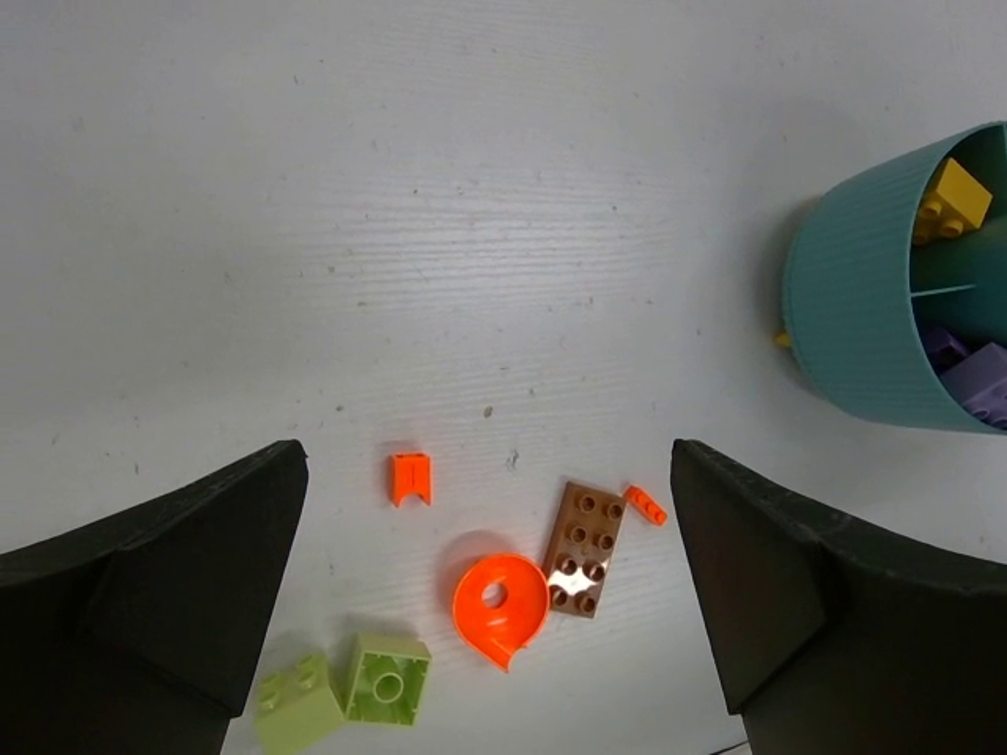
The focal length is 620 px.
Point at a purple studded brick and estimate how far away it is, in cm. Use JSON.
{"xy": [941, 346], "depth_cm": 28.7}
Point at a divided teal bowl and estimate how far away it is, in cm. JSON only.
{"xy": [847, 291], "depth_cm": 29.4}
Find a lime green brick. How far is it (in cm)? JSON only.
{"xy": [299, 711], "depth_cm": 24.4}
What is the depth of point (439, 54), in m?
0.295
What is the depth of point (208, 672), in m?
0.104
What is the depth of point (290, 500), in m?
0.143
